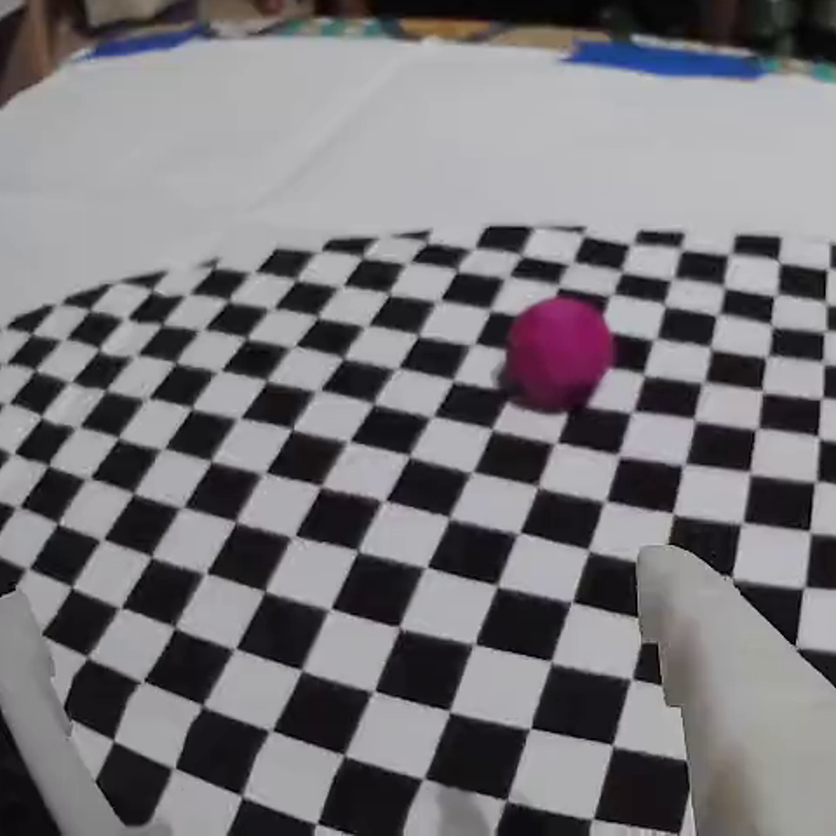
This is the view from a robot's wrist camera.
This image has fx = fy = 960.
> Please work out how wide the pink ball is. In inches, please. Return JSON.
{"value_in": 1.3}
